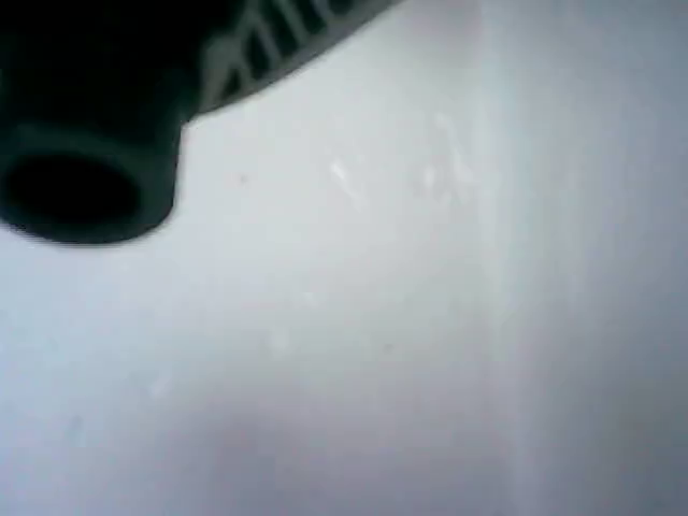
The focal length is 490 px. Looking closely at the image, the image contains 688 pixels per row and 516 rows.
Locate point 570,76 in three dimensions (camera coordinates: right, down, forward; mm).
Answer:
(92, -68, 193)

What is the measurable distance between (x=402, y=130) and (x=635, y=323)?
0.14 meters

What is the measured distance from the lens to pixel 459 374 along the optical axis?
223mm

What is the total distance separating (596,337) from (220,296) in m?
0.17

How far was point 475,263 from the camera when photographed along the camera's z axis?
0.693 feet

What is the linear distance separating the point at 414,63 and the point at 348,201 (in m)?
0.06

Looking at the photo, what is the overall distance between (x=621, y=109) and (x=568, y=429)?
145 mm

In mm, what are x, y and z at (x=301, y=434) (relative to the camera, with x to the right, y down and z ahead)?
(-17, 87, 230)

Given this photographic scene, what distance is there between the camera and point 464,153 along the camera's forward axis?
0.658 feet

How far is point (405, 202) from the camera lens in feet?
0.67

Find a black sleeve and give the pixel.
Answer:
(85,188)

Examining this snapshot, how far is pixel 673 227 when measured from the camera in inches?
8.17

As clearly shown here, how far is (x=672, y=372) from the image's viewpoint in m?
0.22

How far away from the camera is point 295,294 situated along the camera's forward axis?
21.4 centimetres

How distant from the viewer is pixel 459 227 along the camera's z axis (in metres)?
0.21
